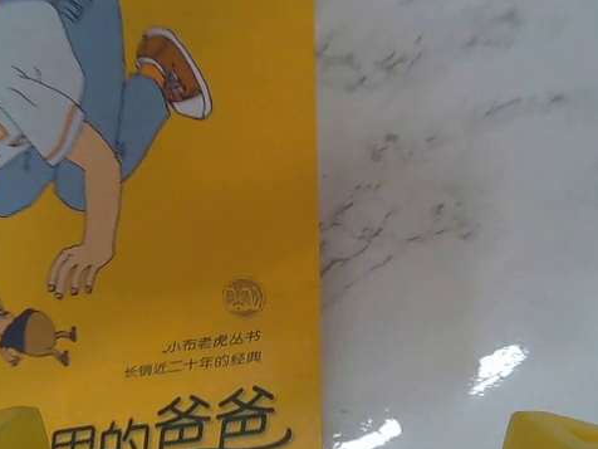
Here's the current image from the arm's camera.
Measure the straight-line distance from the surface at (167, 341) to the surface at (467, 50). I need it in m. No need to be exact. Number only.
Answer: 0.11
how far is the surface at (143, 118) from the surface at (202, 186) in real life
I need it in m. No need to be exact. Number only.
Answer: 0.02
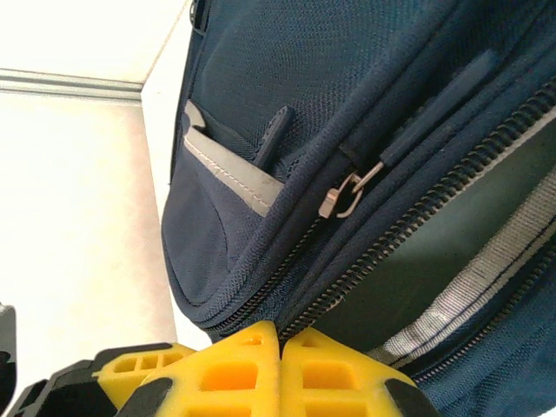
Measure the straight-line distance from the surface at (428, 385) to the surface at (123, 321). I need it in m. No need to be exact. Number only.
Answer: 0.68
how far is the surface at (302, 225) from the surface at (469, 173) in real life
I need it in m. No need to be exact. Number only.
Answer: 0.04
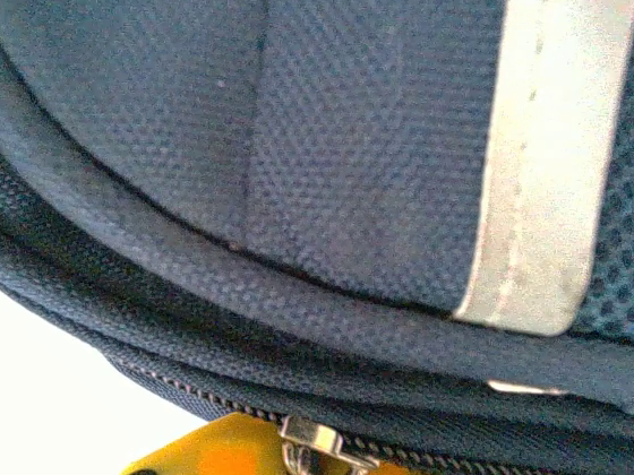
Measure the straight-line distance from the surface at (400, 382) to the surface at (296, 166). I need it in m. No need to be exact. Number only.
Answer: 0.04
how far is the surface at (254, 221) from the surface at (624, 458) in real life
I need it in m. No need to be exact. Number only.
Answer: 0.07
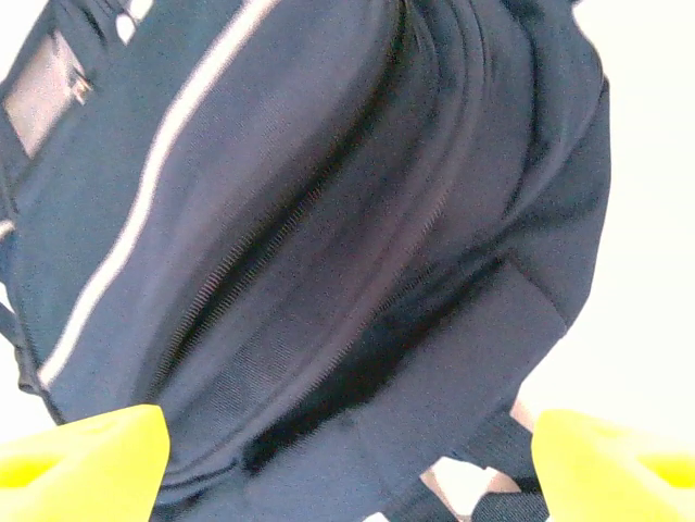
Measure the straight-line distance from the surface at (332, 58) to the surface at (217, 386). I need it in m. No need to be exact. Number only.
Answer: 0.12
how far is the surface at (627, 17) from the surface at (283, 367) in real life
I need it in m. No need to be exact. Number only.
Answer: 0.21
